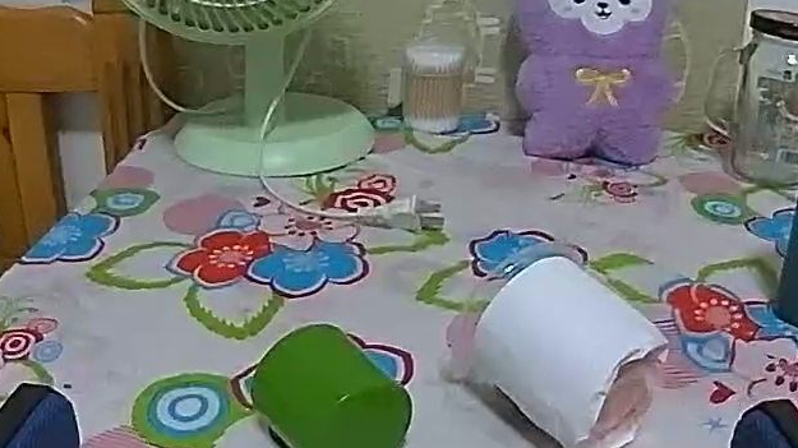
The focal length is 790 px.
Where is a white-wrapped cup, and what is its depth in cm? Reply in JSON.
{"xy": [564, 345], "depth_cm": 30.7}
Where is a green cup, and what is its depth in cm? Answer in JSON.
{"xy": [323, 396], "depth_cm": 29.2}
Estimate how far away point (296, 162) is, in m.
0.623
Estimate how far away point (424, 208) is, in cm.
55.9
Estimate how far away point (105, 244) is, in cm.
49.6
